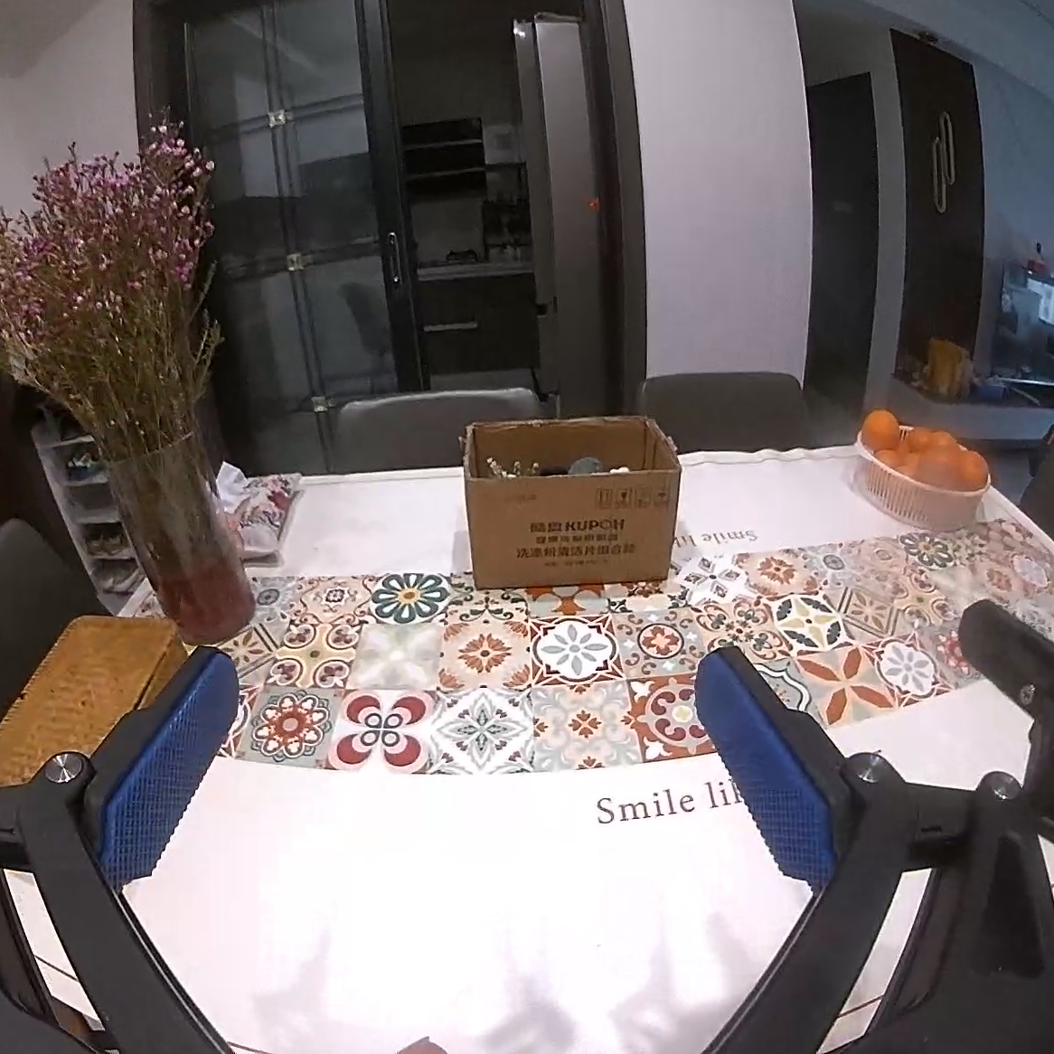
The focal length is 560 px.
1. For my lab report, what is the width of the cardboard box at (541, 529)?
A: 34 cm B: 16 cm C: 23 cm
C
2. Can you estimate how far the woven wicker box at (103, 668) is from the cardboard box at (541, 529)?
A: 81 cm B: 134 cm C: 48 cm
C
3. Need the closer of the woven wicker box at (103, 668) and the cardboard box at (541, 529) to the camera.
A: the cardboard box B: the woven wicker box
B
